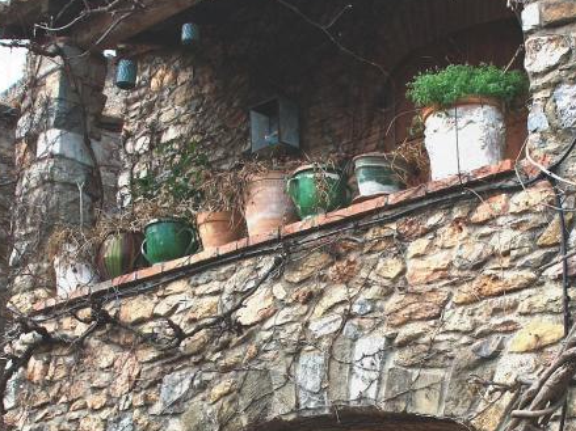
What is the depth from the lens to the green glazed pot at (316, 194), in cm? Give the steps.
Edges: (287, 191), (346, 191)
Actual size across the line of sight ≈ 29.5 cm
Size in the image = 346 - 287 = 59 px
Focal length ≈ 1030 px
Depth = focal length · actual size / size in the image = 1030 · 29.5 / 59 = 515.0 cm
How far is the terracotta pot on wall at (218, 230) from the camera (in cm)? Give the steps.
Edges: (196, 225), (241, 225)
Actual size across the line of sight ≈ 24.6 cm
Size in the image = 241 - 196 = 45 px
Depth = focal length · actual size / size in the image = 1030 · 24.6 / 45 = 563.1 cm
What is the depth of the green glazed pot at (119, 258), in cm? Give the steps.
Edges: (119, 231), (119, 277)
Actual size across the line of sight ≈ 27.6 cm
Size in the image = 277 - 231 = 46 px
Depth = focal length · actual size / size in the image = 1030 · 27.6 / 46 = 618.0 cm
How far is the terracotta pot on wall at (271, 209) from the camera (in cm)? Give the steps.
Edges: (267, 171), (267, 236)
Actual size across the line of sight ≈ 34.4 cm
Size in the image = 236 - 171 = 65 px
Depth = focal length · actual size / size in the image = 1030 · 34.4 / 65 = 545.1 cm
